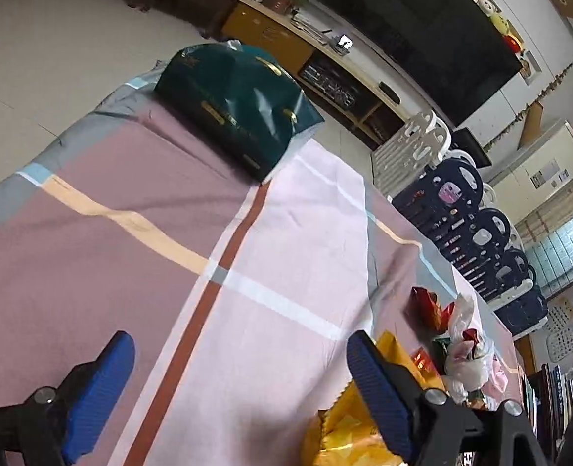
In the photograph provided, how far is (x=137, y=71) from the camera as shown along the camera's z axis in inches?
44.56

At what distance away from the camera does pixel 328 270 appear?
280 mm

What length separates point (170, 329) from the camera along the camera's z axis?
0.160 metres

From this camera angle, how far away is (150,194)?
20.2 cm

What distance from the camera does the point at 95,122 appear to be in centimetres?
20.4

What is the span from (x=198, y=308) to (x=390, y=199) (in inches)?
59.71

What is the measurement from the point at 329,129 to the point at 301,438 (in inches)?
76.39

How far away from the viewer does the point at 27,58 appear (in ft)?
2.550

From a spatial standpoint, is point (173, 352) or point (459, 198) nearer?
point (173, 352)

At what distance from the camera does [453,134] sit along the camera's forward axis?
2237 mm

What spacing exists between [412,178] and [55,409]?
1.610m

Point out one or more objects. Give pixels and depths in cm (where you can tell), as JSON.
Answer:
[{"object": "crumpled yellow snack bag", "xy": [350, 460]}, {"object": "dark green gift bag", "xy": [236, 103], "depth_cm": 25.9}, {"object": "dark blue playpen fence", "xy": [474, 242], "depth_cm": 152.3}, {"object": "yellow TV cabinet", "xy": [280, 34], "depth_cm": 171.4}]

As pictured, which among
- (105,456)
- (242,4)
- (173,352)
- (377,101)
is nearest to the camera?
(105,456)

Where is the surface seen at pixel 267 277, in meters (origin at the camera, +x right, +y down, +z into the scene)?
(-0.014, 0.034, 0.229)

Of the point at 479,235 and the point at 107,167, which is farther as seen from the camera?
the point at 479,235

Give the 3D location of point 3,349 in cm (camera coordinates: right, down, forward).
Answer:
(-13.5, 5.5, 9.1)

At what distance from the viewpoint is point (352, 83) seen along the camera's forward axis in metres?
1.942

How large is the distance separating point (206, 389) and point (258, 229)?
13.7cm
